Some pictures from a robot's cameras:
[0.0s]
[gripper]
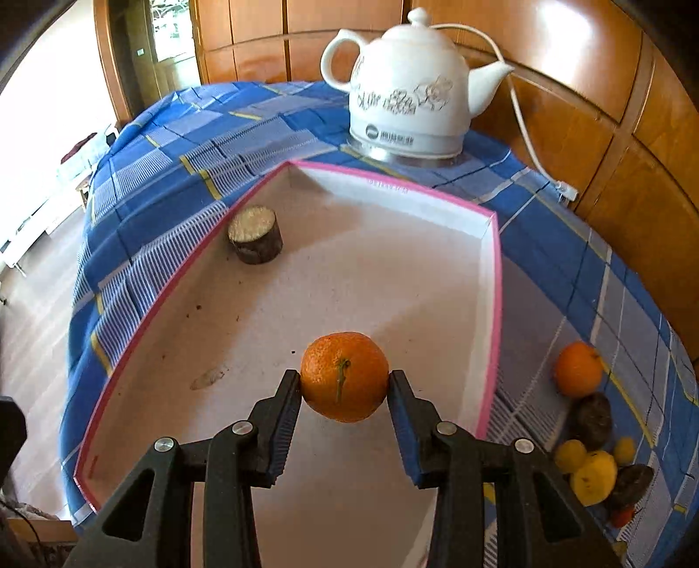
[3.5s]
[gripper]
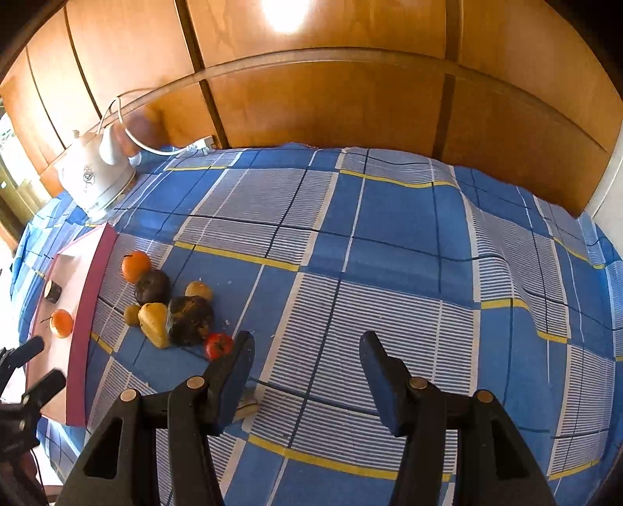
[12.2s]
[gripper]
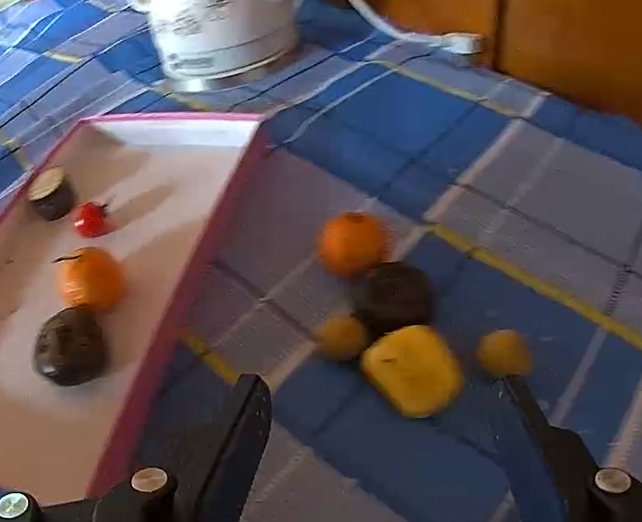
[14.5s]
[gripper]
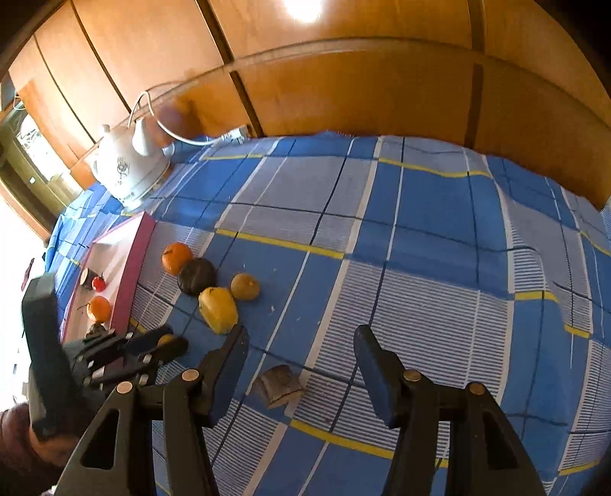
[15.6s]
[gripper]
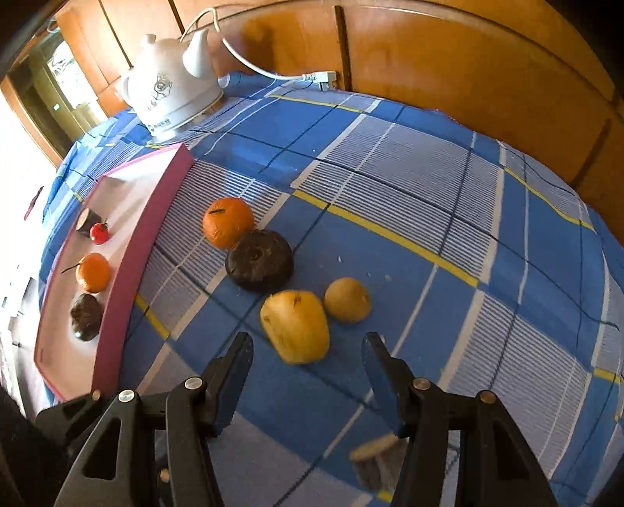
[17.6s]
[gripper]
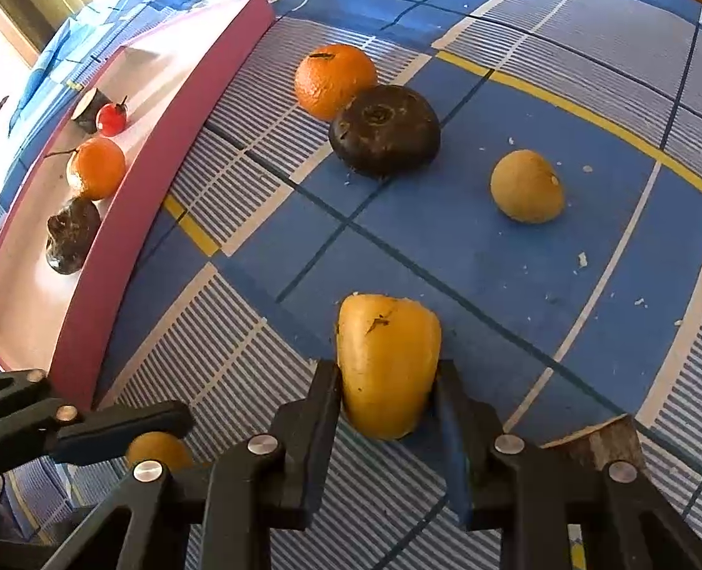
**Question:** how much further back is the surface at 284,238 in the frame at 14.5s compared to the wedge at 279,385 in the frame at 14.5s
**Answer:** 10.4 cm

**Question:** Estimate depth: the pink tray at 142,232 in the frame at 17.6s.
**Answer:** 18.1 cm

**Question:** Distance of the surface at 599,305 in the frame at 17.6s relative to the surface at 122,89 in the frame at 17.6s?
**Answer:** 40.6 cm

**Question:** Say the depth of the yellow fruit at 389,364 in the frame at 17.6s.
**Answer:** 10.4 cm

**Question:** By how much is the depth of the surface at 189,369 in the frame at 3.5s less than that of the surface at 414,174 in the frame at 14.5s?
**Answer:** 7.3 cm

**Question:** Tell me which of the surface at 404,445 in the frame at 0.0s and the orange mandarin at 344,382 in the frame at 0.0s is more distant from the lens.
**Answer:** the orange mandarin at 344,382 in the frame at 0.0s

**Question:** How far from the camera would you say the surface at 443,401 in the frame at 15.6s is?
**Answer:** 6.5 cm

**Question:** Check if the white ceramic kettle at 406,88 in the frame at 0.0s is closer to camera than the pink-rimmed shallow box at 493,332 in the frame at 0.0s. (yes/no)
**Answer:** no

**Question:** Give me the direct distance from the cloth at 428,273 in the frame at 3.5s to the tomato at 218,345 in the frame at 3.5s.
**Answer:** 19.8 cm

